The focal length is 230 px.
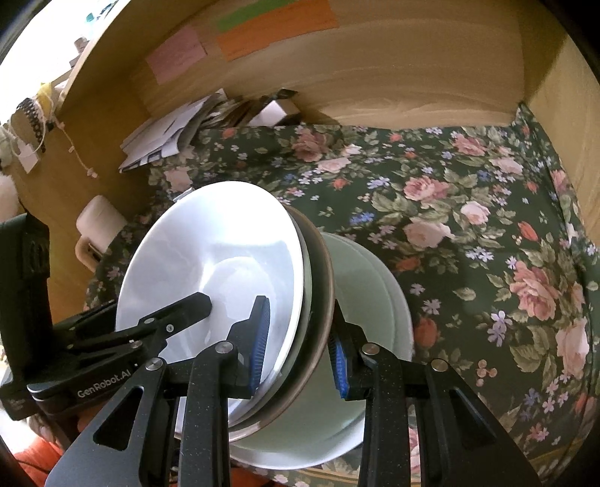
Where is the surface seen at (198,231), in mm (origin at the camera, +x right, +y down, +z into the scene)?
(-70, -13, 162)

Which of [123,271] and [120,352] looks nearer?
[120,352]

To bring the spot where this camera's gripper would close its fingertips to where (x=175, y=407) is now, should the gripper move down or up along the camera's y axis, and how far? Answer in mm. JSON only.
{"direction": "down", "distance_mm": 20}

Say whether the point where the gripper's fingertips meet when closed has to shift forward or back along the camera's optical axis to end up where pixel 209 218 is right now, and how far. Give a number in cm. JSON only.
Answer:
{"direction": "forward", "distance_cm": 2.8}

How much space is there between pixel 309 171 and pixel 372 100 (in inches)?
6.91

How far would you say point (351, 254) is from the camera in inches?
6.85

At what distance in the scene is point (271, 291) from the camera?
0.141 meters

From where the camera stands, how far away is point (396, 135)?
1.096ft

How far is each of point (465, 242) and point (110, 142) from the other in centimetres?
62.0

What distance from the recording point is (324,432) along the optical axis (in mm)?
105

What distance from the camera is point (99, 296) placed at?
291 mm

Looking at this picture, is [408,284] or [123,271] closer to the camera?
[408,284]

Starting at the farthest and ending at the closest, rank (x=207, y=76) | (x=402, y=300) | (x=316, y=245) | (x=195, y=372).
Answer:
1. (x=207, y=76)
2. (x=402, y=300)
3. (x=316, y=245)
4. (x=195, y=372)

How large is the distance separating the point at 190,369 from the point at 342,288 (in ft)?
0.394

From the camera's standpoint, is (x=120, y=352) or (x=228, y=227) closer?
(x=120, y=352)

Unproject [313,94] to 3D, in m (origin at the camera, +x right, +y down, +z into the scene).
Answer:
(0.034, -0.267, 0.337)

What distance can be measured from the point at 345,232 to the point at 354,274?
0.082 m

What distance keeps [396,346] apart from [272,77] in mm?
425

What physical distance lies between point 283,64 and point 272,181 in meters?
0.212

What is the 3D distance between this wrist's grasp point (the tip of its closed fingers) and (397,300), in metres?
0.069

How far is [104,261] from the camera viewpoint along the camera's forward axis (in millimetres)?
305

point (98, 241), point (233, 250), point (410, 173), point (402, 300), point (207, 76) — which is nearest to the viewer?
point (402, 300)

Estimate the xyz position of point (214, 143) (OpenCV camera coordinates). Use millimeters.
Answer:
(-123, -163, 321)

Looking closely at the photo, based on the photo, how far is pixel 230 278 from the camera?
0.159 m

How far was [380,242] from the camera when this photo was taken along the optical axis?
0.213m

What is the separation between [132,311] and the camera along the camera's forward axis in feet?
0.456

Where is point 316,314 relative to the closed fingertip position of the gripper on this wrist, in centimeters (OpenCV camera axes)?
(0.8, -1.1, -4.2)
